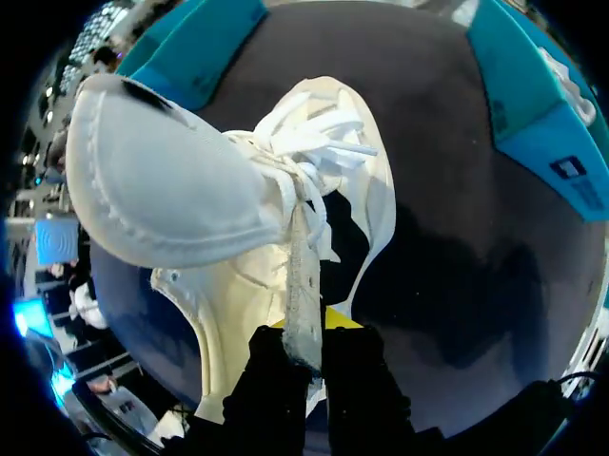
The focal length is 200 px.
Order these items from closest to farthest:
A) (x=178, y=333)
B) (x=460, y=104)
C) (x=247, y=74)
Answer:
(x=460, y=104) → (x=247, y=74) → (x=178, y=333)

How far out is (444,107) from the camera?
174mm

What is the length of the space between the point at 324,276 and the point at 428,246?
0.373 feet

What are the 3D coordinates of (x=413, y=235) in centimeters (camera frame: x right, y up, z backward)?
(9.8, -0.2, -18.8)

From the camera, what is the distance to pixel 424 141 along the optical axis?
0.182m

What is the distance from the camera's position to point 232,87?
0.227 m

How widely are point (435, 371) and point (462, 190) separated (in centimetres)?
22.9

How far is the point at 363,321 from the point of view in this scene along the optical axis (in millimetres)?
199

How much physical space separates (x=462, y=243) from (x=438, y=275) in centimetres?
4.5

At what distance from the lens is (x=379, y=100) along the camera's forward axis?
0.190 meters

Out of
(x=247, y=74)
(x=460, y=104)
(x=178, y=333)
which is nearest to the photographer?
(x=460, y=104)

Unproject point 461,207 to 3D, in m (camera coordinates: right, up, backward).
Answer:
(0.157, 0.028, -0.176)

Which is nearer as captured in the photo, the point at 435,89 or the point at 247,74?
the point at 435,89

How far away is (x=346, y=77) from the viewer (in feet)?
0.642

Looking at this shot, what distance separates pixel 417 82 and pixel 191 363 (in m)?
0.563

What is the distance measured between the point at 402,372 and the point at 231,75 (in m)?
0.499

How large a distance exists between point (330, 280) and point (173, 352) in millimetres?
350

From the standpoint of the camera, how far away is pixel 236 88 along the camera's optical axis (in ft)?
0.739

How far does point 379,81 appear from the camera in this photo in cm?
18.8

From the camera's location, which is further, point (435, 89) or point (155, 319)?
point (155, 319)

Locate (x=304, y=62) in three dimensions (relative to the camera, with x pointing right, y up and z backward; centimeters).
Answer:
(-1.9, 24.2, -20.5)

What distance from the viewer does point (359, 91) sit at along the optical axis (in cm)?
19.4
